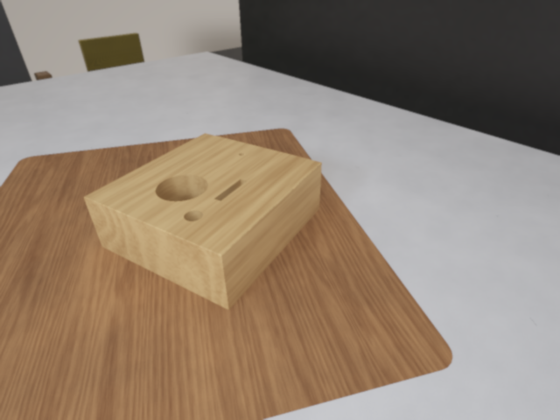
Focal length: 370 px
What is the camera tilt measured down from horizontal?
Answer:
35 deg
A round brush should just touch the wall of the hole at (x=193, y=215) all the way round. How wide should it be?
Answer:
1.4 cm
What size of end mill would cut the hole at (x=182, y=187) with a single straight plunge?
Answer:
4.2 cm
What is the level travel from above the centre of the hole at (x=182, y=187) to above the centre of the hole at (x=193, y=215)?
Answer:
4.3 cm
